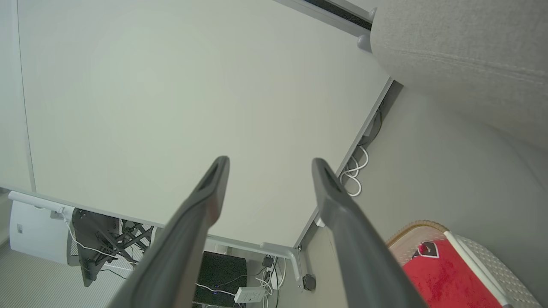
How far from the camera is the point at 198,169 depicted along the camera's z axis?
0.83 m

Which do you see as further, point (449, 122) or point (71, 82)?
point (71, 82)

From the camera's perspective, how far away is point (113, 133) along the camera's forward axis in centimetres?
74.9

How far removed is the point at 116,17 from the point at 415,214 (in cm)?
102.5

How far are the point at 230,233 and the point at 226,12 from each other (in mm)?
900

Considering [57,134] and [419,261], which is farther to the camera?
[57,134]

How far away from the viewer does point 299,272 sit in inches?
38.11

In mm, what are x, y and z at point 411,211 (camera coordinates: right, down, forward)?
(399, 168, 590)

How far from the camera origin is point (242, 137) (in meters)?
0.79

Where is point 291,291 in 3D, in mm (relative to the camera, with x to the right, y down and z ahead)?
(107, 763, 1144)

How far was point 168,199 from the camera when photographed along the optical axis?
0.90 meters

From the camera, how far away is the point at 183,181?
2.826 feet

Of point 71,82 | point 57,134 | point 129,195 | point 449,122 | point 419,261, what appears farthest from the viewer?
point 129,195

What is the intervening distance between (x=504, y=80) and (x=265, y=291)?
1639 mm

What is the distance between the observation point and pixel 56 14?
568 mm

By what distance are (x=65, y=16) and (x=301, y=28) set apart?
69.7cm

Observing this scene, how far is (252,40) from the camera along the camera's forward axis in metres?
0.64

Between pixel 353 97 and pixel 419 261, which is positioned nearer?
pixel 419 261

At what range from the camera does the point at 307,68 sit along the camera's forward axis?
2.252ft

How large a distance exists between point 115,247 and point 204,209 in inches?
61.79

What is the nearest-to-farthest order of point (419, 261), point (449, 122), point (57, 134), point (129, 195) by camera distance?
point (419, 261) → point (449, 122) → point (57, 134) → point (129, 195)

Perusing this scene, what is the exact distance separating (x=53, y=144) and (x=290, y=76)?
911mm

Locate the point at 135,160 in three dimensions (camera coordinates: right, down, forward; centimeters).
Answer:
(-52.8, 2.8, 80.5)
